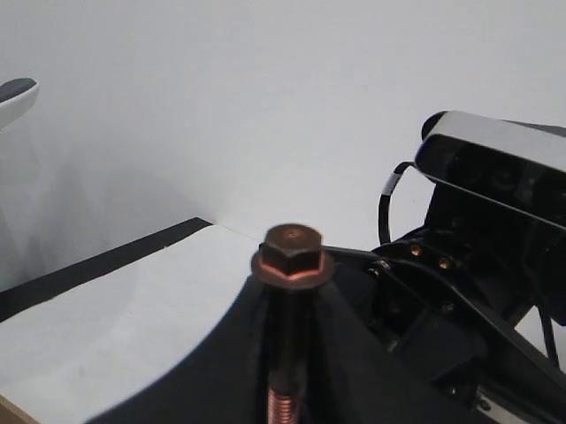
- the copper-coloured bolt at (290, 258) camera depth: 100 millimetres
- lens-to-point (268, 94) distance: 771 millimetres
- nearest to cam (point (405, 286)|point (3, 251)): Point (405, 286)
- depth order point (3, 269) vs point (325, 386) - farther: Point (3, 269)
- 3D dist point (405, 286) to the copper-coloured bolt at (290, 258): 94 millimetres
- nearer of point (462, 242) and point (492, 350): Point (492, 350)
- point-to-point distance point (325, 386)–point (462, 242): 142 millimetres
